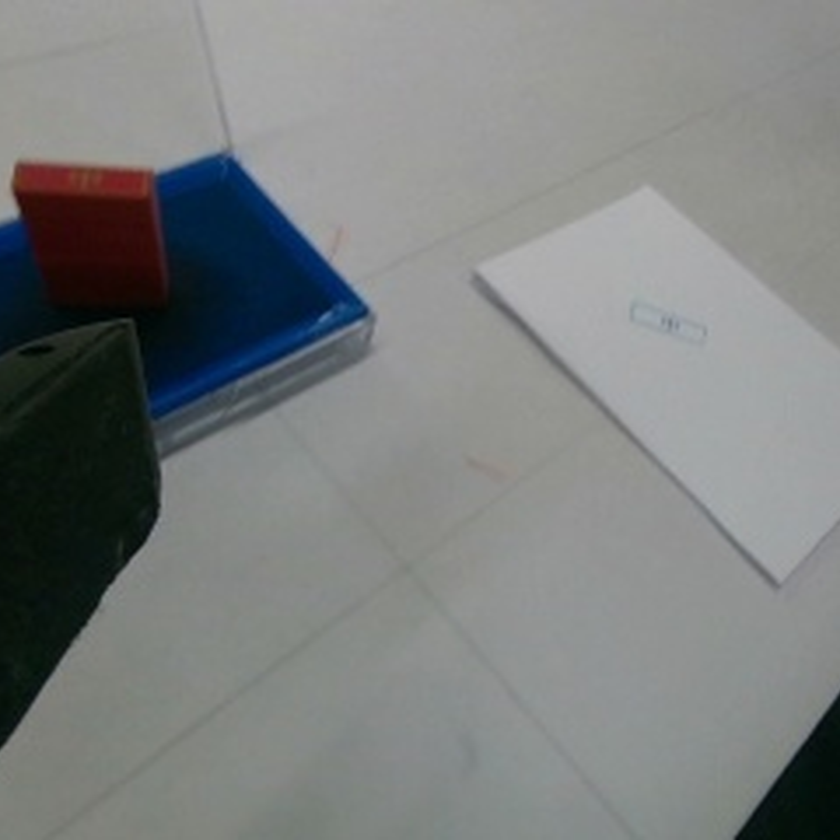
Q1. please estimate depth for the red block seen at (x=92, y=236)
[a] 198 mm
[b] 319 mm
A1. [a] 198 mm

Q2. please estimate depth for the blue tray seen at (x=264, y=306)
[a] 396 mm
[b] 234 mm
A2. [b] 234 mm

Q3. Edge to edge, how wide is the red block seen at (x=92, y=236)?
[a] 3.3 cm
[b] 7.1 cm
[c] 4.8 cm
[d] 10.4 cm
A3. [a] 3.3 cm

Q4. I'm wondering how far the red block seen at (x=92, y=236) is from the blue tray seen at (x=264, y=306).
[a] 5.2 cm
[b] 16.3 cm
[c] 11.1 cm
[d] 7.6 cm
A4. [a] 5.2 cm

